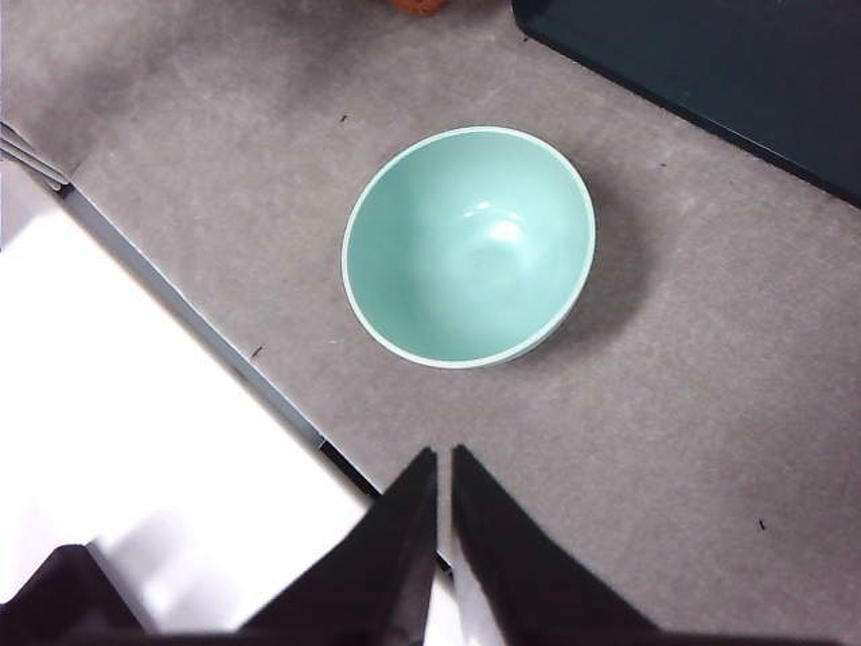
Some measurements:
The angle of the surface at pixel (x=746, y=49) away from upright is 89 deg.
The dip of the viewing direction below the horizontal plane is 66 deg.
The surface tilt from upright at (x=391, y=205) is 25 deg.
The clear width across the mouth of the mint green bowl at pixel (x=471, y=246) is 115 millimeters.
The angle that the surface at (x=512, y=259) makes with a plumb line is 87 deg.
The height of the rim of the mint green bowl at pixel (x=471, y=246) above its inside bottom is 48 millimeters.
